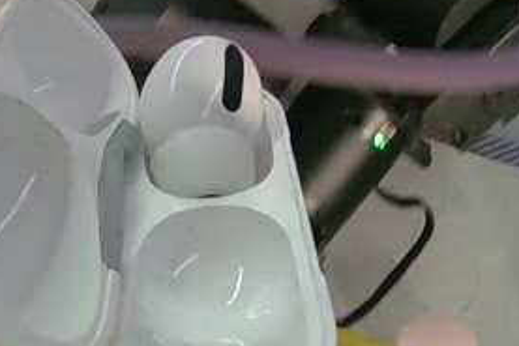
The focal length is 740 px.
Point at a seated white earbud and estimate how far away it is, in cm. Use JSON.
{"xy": [201, 96], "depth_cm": 8.3}
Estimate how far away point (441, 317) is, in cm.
51.0
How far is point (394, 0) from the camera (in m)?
0.269
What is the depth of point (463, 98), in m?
0.243
